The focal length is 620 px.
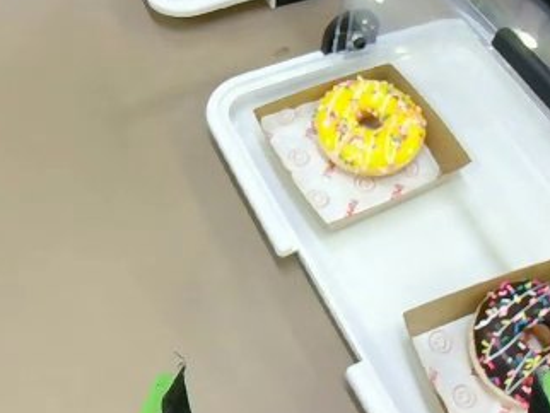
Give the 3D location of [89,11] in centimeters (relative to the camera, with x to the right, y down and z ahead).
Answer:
(-20.8, -21.4, 64.1)

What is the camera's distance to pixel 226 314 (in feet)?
1.498

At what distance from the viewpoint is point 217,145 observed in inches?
21.31

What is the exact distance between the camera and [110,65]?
595 mm

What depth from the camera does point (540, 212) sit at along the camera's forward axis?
0.501 m

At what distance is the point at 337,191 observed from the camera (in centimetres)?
50.7

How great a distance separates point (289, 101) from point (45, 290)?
25.9 cm

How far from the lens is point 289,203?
0.497m

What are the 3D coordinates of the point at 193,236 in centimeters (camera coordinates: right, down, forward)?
(-6.5, 2.4, 49.3)

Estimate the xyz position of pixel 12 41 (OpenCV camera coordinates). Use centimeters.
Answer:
(-28.9, -17.8, 61.9)

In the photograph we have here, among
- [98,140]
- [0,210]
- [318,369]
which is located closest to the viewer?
[318,369]

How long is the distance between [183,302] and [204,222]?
71 mm

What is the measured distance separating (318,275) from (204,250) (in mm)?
96

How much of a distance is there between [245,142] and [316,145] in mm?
62

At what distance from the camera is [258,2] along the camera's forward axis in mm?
647

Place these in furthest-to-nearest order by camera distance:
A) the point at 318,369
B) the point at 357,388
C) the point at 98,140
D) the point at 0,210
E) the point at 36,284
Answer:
the point at 98,140 → the point at 0,210 → the point at 36,284 → the point at 318,369 → the point at 357,388

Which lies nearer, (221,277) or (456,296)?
(456,296)

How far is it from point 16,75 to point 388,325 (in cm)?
43.9

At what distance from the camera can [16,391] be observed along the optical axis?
42.2 cm

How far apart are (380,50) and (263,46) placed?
11.6cm

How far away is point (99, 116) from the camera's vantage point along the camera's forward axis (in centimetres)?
55.9

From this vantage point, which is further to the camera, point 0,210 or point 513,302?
point 0,210
